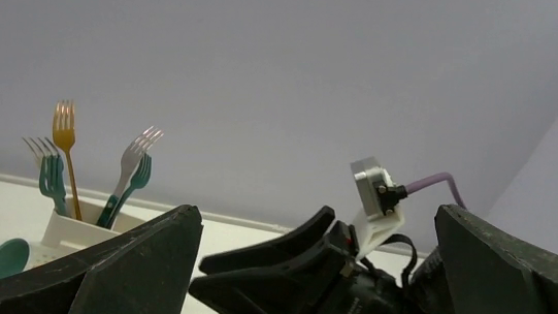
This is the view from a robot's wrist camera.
The gripper's remaining advance to be level with the silver fork at pixel (138, 147) is 24 cm.
The teal fork at pixel (46, 156) lies ahead of the gripper tips, along the gripper axis, by 19 cm.
Compared with the jaws, the silver fork at pixel (138, 147) is off to the left.
